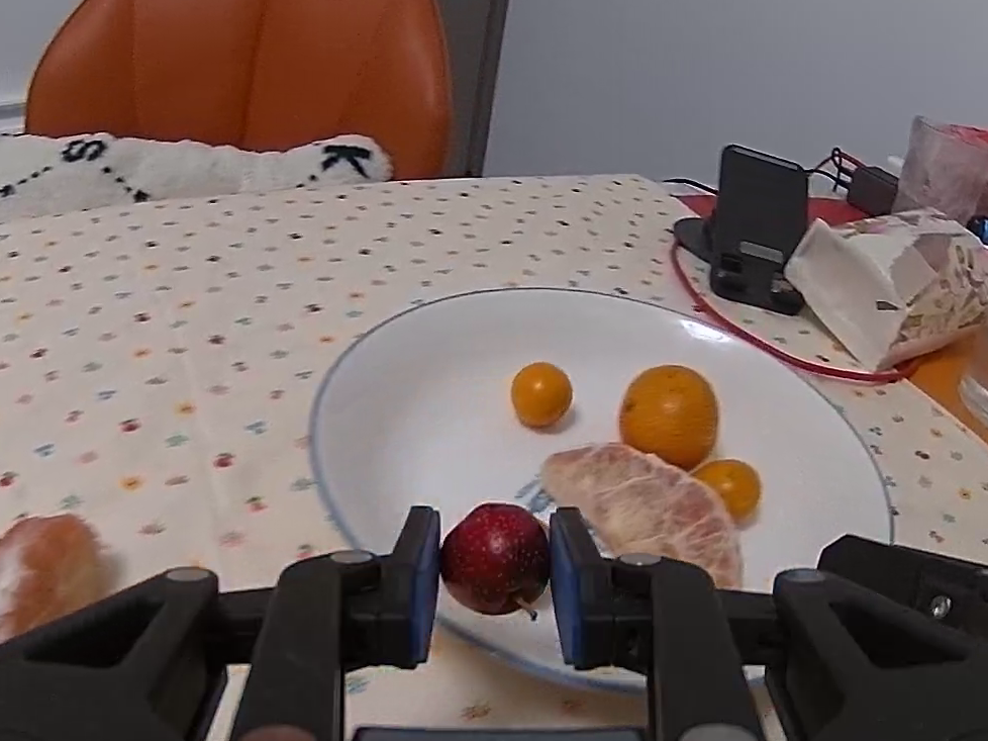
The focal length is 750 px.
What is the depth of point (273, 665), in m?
0.07
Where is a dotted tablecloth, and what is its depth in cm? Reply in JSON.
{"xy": [2, 319], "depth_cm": 32.6}
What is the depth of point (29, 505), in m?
0.23
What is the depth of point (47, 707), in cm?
5.7
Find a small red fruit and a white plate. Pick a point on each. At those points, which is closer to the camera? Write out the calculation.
Small red fruit: at (494, 559), depth ≈ 13.9 cm
White plate: at (406, 380), depth ≈ 29.4 cm
Comparison: 13.9 < 29.4
Closer to the camera: small red fruit
